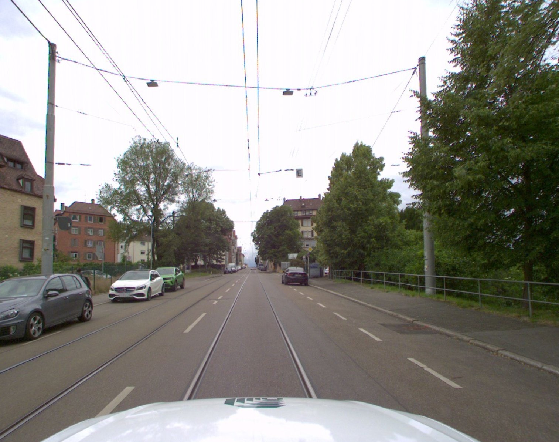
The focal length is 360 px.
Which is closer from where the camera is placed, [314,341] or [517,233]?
[314,341]

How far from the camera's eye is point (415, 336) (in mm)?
8013

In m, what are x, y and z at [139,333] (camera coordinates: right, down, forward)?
(-3.23, 2.54, 7.76)

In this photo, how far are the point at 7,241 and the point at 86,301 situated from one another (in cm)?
2784

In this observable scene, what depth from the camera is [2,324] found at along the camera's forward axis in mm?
6773

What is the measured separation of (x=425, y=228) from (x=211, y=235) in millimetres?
63809

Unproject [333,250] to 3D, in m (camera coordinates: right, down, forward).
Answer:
(3.80, 2.17, 26.28)

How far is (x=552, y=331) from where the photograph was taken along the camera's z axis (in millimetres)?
7686

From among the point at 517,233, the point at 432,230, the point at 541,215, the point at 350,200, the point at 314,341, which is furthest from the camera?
the point at 350,200

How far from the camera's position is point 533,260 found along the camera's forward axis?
10.7 meters

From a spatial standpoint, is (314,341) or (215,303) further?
(215,303)

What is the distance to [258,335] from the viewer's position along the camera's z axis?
24.1 feet

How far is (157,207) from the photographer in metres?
48.8

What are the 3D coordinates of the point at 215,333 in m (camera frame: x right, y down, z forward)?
(-1.45, 2.48, 7.67)

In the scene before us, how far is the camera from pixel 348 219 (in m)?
25.6

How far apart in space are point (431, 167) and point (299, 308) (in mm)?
5923

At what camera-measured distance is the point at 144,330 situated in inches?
324

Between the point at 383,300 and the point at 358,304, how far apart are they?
1.03 m

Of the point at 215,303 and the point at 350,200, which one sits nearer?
the point at 215,303

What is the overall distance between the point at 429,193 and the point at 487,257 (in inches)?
113

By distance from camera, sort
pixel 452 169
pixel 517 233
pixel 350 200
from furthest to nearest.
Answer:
pixel 350 200
pixel 517 233
pixel 452 169

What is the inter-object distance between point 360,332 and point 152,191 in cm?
4776

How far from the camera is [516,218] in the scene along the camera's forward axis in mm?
11249
